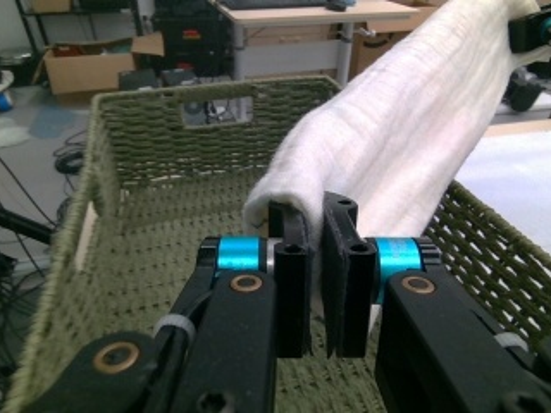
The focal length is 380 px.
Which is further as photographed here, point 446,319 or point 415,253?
point 415,253

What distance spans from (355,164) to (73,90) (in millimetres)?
2546

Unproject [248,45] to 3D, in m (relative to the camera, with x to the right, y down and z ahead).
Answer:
(-0.133, -0.808, 1.871)

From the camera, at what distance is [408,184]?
0.18 m

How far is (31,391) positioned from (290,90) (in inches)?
14.67

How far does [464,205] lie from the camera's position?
24.8 cm

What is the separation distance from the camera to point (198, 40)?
2604mm

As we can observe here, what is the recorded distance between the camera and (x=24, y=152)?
1878mm

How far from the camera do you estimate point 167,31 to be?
252.9 cm

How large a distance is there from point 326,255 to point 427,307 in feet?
0.12

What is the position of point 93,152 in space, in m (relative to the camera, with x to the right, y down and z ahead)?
(-0.148, -0.044, 0.303)

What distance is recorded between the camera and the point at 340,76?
2059 millimetres

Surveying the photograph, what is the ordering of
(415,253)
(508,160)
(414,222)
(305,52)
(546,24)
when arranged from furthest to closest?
(305,52) → (508,160) → (546,24) → (414,222) → (415,253)

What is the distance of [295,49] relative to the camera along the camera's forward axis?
1.94 m

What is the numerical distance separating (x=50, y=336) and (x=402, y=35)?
2.62 m

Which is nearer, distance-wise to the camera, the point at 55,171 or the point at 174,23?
the point at 55,171

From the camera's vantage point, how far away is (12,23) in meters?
2.49

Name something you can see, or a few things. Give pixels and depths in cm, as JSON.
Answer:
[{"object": "cloth", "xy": [396, 140], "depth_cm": 17.7}, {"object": "basket", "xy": [167, 164], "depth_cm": 44.8}]
